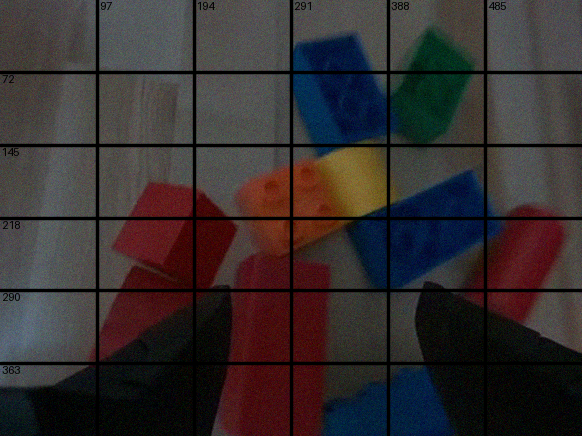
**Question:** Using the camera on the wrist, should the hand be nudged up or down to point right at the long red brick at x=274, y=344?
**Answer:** down

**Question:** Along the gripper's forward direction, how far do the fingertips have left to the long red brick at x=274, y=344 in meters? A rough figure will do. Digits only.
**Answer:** 0.02

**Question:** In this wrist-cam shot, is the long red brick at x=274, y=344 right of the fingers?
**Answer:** No

